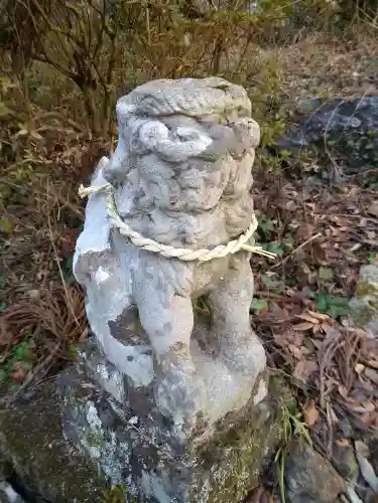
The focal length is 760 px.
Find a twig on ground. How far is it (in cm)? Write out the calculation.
Position in the image: (297, 249)
Opposite edges: (271, 268), (321, 232)
Span in pixels = √((321 − 271)² + (268 − 232)²) = 62 px
True span ≈ 15.1 cm
Distance from the camera = focal length × true span ÷ span in pixels = 760 × 15.1 ÷ 62 = 185.1 cm
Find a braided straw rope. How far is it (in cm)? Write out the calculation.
Position in the image: (173, 249)
Opposite edges: (79, 193), (272, 258)
Span in pixels = √((272 − 79)² + (258 − 193)²) = 204 px
True span ≈ 27.5 cm
Distance from the camera = focal length × true span ÷ span in pixels = 760 × 27.5 ÷ 204 = 102.5 cm
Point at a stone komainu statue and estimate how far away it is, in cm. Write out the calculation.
Position in the image: (174, 210)
Opposite edges: (168, 412), (180, 80)
Span in pixels = √((180 − 168)² + (412 − 80)²) = 332 px
True span ≈ 45.4 cm
Distance from the camera = focal length × true span ÷ span in pixels = 760 × 45.4 ÷ 332 = 103.9 cm
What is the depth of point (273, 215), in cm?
199.6
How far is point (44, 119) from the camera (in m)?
1.831
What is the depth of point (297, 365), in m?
1.482
